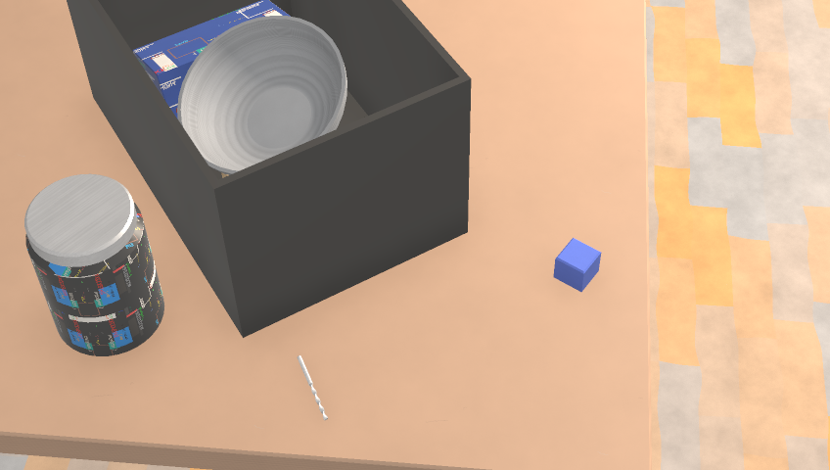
How far off is the block seen at x=576, y=264 from the spot at x=761, y=72 in cm? Return JSON. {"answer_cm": 145.4}
How much distance separates the camera from the bowl seen at x=262, y=91 in cm? Return JSON. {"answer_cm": 109.7}
Quick check: how far is the bowl seen at x=262, y=91 from the jar seen at x=94, y=264 in cm? Return JSON. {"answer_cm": 22.5}
Depth of the spot at x=761, y=72 from the viewer in cm? Return JSON. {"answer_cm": 238.2}
Range to the jar seen at x=94, y=264 in cm? Return JSON. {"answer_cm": 94.6}
I need to know: is the block seen at x=576, y=264 over 60 cm from the camera? Return JSON. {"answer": true}
Which lies at a shorter distance from the camera: the spot at x=402, y=47 or the spot at x=734, y=76? Return JSON. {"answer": "spot at x=402, y=47"}
Using depth, how far is the spot at x=734, y=76 from the spot at x=391, y=378 in cm? Return JSON. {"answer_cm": 152.8}
